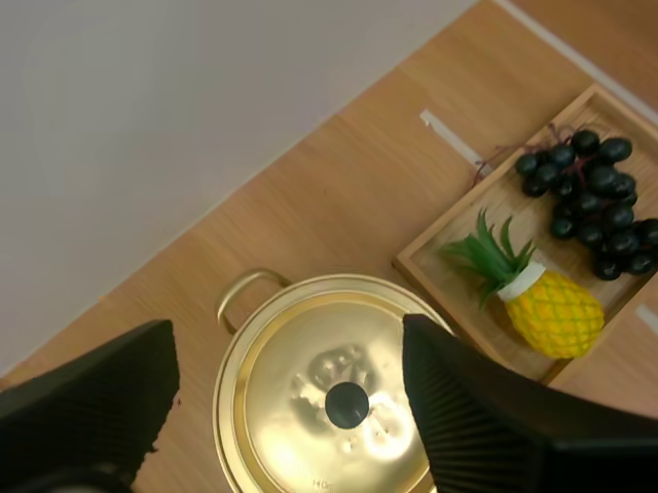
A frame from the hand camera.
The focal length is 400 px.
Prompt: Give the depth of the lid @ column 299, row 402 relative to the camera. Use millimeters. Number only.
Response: 255

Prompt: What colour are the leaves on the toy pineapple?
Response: The pineapple's leaves are green.

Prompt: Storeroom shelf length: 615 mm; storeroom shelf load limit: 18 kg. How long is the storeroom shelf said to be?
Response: 615 mm

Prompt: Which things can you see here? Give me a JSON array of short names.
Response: ["gold-coloured pot with lid", "wooden tray", "toy pineapple", "bunch of dark grapes", "black gripper fingers", "wooden surface"]

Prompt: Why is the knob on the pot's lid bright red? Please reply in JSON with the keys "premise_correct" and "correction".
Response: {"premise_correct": false, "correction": "The knob on the lid is black, not bright red."}

